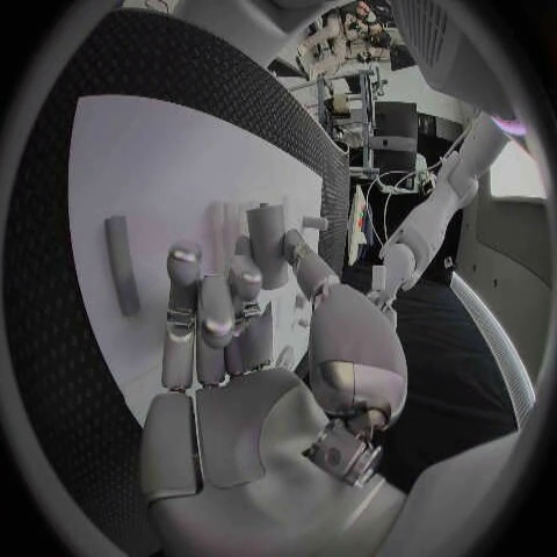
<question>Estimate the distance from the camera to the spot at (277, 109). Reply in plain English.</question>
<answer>The camera is 6.5 inches from the spot at (277, 109).</answer>
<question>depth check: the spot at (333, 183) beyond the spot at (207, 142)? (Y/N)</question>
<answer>Y.</answer>
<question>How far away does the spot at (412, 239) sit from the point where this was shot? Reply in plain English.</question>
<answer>Estimated at 11.5 inches.</answer>
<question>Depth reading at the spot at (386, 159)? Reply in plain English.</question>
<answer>Around 33.6 inches.</answer>
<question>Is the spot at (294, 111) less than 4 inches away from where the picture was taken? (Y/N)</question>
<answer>N.</answer>
